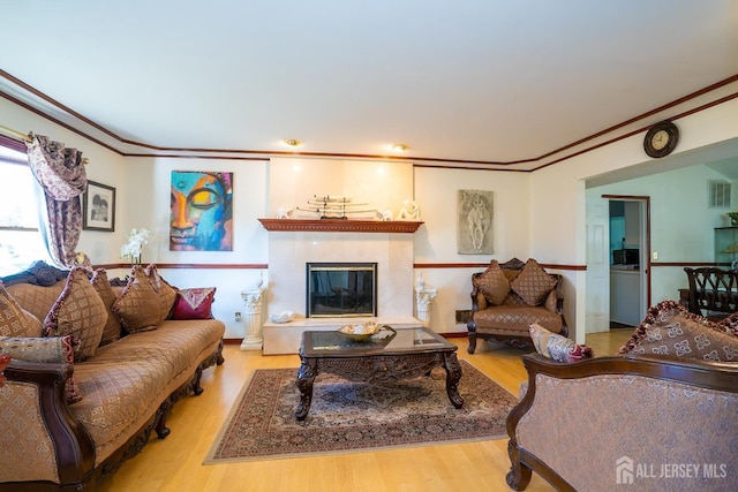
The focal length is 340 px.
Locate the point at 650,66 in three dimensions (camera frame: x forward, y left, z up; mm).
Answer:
(2186, -1839, 1173)

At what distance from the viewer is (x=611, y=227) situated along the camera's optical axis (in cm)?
624

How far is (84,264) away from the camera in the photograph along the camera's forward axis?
123 inches

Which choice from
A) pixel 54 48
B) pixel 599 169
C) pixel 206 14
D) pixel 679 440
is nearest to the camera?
pixel 679 440

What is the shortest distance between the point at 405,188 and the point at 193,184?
270cm

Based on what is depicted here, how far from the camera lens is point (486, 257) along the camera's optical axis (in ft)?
15.5

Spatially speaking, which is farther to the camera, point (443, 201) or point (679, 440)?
point (443, 201)

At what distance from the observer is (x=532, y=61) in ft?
7.02

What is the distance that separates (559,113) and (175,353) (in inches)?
142

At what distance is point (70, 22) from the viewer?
1.79 m

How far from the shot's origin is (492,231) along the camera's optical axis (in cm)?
474

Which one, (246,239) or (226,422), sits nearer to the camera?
(226,422)

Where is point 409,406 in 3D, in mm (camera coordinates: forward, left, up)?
(2564, -313, -1227)

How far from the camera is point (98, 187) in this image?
12.0 feet

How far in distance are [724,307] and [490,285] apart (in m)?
2.16

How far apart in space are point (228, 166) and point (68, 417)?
11.2 ft

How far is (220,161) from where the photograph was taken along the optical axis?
14.0 feet

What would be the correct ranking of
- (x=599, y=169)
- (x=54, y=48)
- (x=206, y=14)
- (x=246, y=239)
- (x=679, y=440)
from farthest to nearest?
(x=246, y=239) > (x=599, y=169) > (x=54, y=48) > (x=206, y=14) > (x=679, y=440)

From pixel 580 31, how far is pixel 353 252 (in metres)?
3.11

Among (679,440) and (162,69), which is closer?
(679,440)

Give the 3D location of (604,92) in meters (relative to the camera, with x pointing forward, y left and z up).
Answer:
(2.55, -1.80, 1.17)

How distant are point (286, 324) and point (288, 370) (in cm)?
64

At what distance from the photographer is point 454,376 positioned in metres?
2.53
